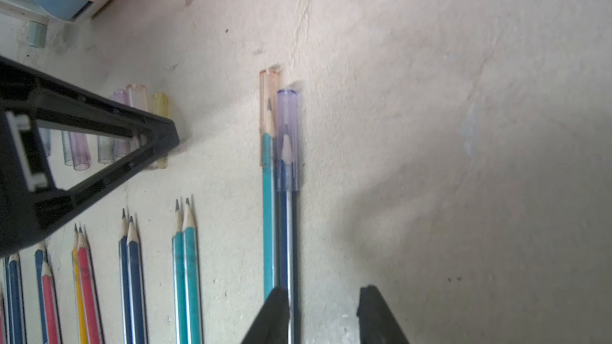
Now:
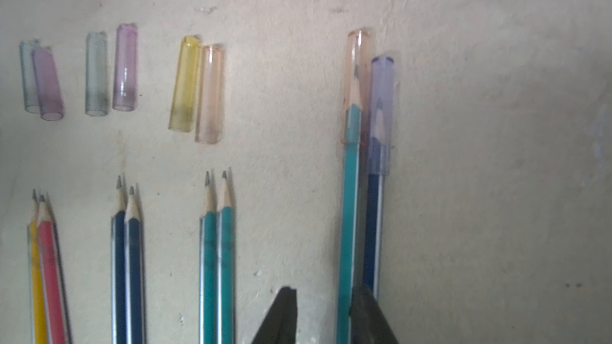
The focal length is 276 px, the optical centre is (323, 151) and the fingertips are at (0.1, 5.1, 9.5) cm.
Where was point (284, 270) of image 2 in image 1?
[233, 277]
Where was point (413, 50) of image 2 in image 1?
[314, 77]
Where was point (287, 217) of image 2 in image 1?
[233, 232]
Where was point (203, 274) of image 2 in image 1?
[176, 283]
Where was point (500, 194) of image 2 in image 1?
[389, 198]
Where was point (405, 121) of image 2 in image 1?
[312, 141]
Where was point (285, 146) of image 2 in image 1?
[228, 172]
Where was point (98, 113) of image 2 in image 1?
[108, 161]
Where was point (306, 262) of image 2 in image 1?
[247, 269]
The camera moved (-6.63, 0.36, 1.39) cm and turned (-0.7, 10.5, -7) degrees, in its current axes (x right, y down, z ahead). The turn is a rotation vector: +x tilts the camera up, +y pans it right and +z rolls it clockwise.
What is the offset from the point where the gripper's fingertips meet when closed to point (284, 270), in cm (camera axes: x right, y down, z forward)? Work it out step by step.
Match in image 1: (233, 277)
Lens distortion: small
Without the rotation = (233, 277) rotated by (0.7, -10.5, 7) degrees = (157, 268)
Shift in x = 157 − 284 = -127 px
Pixels from centre = 157 − 323 = -166 px
Depth = (focal length × move right − pixels from centre × move ahead) / shift = (276 × (-6.63) − (-166) × 1.39) / (-127) = (-1829.88 − (-230.74)) / (-127) = -1599.14 / (-127) = 12.6 cm
Right of the camera ≈ -1.8 cm
Down from the camera ≈ 5.1 cm
Offset = (right, down, depth) − fingertips = (-1.8, 5.1, 12.6) − (0.1, 5.1, 9.5) = (-1.9, 0.0, 3.1) cm
Between the fingers? no
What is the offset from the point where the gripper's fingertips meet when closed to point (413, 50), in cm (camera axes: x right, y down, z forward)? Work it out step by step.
Match in image 1: (314, 77)
Lens distortion: small
Without the rotation = (314, 77) rotated by (0.7, -10.5, 7) degrees = (272, 68)
Shift in x = 272 − 413 = -141 px
Pixels from centre = 272 − 323 = -51 px
Depth = (focal length × move right − pixels from centre × move ahead) / shift = (276 × (-6.63) − (-51) × 1.39) / (-141) = (-1829.88 − (-70.89)) / (-141) = -1758.99 / (-141) = 12.5 cm
Right of the camera ≈ 4.1 cm
Down from the camera ≈ -4.3 cm
Offset = (right, down, depth) − fingertips = (4.1, -4.3, 12.5) − (0.1, 5.1, 9.5) = (4.0, -9.4, 3.0) cm
Between the fingers? no
